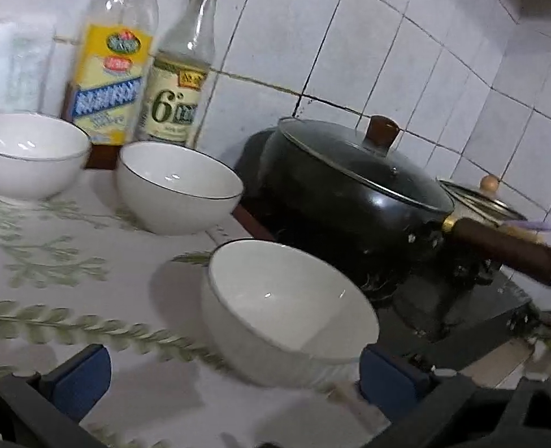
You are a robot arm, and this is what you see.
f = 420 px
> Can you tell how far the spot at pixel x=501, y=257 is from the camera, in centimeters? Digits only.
35.6
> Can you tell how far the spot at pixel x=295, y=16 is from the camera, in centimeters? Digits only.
56.5
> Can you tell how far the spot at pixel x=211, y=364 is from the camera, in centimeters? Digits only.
26.6
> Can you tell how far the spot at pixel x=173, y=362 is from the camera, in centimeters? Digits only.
25.3
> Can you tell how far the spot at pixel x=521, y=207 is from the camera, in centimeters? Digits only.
95.2
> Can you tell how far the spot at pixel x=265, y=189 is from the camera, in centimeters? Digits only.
51.9
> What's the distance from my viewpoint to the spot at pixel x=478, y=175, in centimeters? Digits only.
104.2
